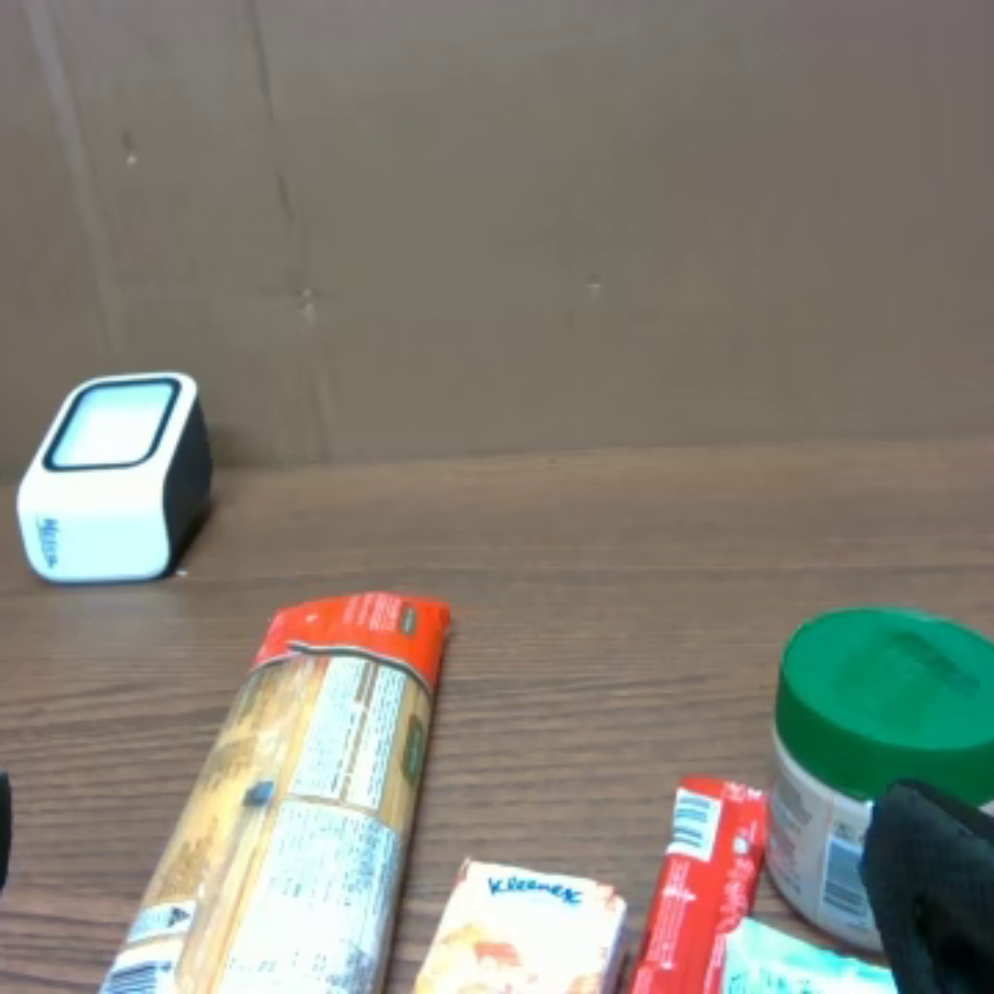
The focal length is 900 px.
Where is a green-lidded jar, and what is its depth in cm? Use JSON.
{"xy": [901, 694], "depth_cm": 25.1}
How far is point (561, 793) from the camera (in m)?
0.341
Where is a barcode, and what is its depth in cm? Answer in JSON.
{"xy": [699, 810], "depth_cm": 31.3}
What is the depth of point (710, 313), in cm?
58.1
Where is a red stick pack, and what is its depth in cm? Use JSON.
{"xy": [705, 898], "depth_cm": 28.2}
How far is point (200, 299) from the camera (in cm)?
61.8
